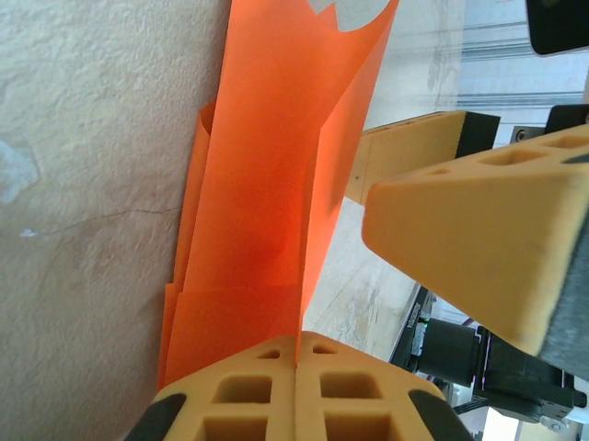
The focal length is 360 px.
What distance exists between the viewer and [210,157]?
0.094m

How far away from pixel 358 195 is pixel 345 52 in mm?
55

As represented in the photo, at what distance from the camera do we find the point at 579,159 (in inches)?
2.42

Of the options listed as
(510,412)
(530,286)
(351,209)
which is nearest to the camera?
(530,286)

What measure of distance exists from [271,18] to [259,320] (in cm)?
9.4

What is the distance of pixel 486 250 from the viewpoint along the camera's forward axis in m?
0.065

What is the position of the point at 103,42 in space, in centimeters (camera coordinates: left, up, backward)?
(3.5, 3.3, -6.7)

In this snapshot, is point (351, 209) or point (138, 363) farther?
point (351, 209)

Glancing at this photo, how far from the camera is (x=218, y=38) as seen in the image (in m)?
0.093

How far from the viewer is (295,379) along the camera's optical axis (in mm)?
67

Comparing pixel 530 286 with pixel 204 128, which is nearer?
pixel 530 286

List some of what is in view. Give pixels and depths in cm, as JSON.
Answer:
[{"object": "desk", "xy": [83, 184], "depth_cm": 6.7}, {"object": "paper", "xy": [267, 211], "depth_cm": 11.6}]

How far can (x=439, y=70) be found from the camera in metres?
0.368

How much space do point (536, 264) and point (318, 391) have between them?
0.043 meters

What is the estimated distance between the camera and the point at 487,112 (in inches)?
21.18

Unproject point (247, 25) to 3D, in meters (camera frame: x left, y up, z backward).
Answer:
(0.012, 0.053, -0.098)

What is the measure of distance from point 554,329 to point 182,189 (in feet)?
0.271

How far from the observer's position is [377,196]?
80 millimetres
